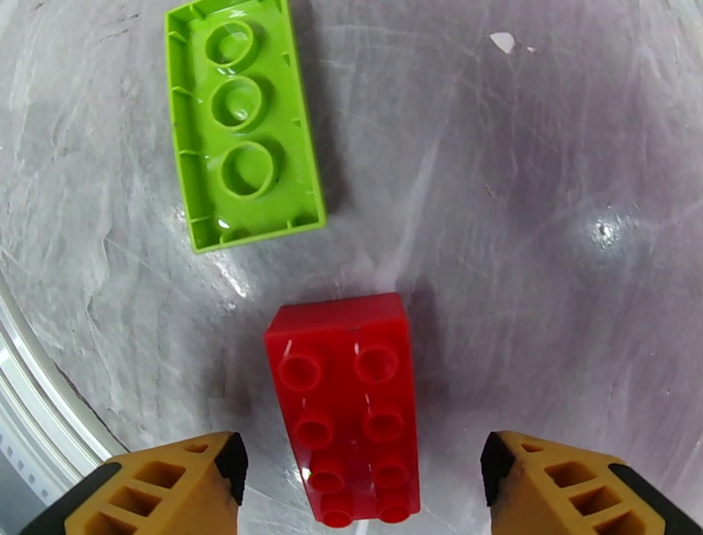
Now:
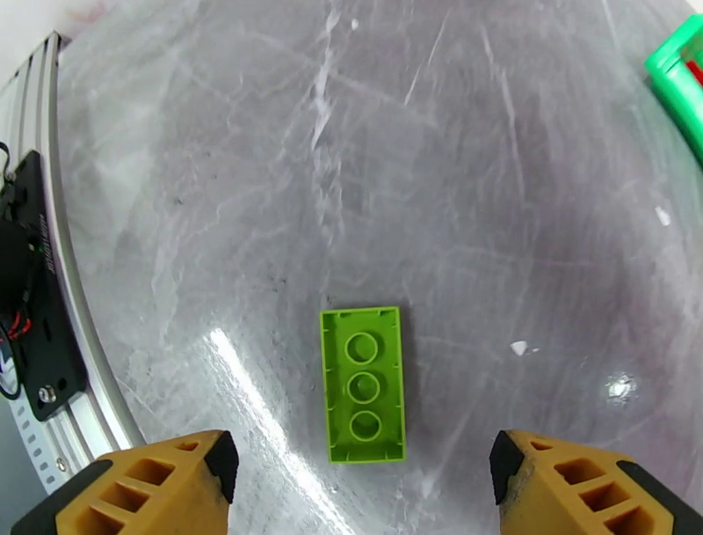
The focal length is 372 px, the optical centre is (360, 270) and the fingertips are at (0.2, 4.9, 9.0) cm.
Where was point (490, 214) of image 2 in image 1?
out of view
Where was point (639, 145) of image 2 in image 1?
out of view
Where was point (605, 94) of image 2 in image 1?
out of view
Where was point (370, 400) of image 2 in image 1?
[248, 120]
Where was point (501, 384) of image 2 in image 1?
[485, 93]
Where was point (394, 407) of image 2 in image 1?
[290, 125]
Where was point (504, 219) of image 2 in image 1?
out of view
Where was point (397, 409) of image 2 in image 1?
[295, 126]
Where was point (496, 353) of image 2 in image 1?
[468, 46]
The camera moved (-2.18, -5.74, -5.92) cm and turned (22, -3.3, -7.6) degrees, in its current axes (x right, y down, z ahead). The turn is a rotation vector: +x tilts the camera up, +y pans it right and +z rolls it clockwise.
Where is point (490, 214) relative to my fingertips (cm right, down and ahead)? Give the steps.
In image 1: out of view, so can't triangulate
Depth ≈ 16.4 cm
Right of the camera ≈ 6.1 cm
Down from the camera ≈ -2.6 cm
Offset = (right, down, depth) − fingertips = (6.1, -2.6, 16.4) − (0.2, 4.9, 9.0) = (5.9, -7.5, 7.4) cm
Would closing now pinch that exact spot? no
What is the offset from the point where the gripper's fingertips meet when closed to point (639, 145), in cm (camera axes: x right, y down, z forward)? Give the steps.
In image 1: out of view, so can't triangulate
Depth ≈ 16.6 cm
Right of the camera ≈ 17.3 cm
Down from the camera ≈ -7.7 cm
Offset = (right, down, depth) − fingertips = (17.3, -7.7, 16.6) − (0.2, 4.9, 9.0) = (17.1, -12.6, 7.6) cm
Would closing now pinch that exact spot? no
